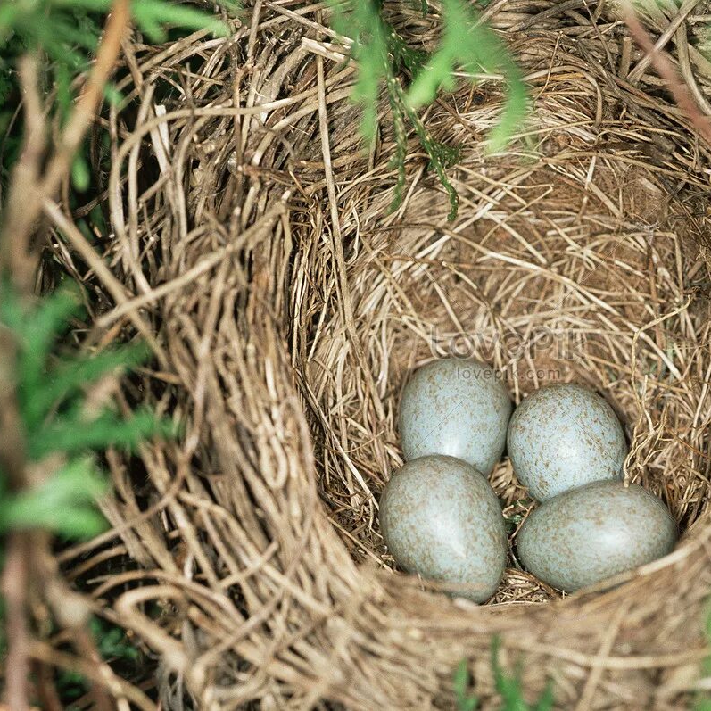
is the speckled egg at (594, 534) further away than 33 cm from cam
Nope
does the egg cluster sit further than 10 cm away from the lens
Yep
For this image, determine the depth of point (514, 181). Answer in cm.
Approx. 22.5 cm
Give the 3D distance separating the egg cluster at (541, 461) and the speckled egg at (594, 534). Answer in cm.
Approx. 2.5 cm
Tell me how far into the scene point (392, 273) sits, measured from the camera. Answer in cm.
Approx. 22.4 cm
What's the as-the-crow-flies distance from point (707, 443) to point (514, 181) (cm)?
Approx. 6.4 cm
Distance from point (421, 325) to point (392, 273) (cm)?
Approx. 1.3 cm
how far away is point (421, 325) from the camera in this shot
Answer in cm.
Approx. 23.1 cm
